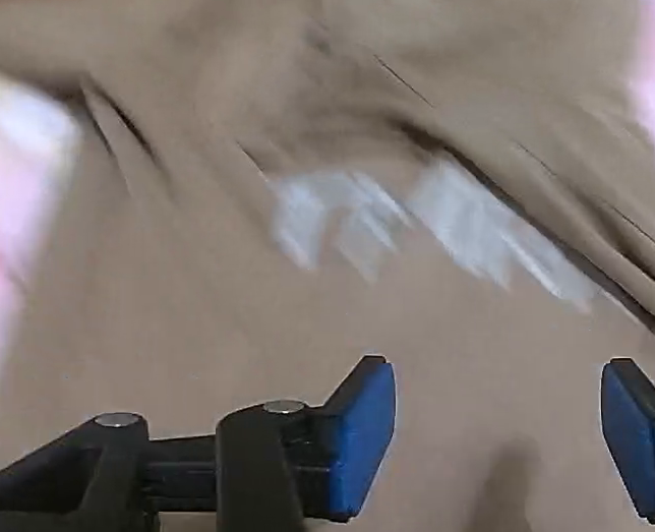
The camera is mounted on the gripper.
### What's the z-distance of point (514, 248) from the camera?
~11.5 in

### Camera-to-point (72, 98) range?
~12.8 in

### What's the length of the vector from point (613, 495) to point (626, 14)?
~12.3 in

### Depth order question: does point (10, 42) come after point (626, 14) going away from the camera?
no

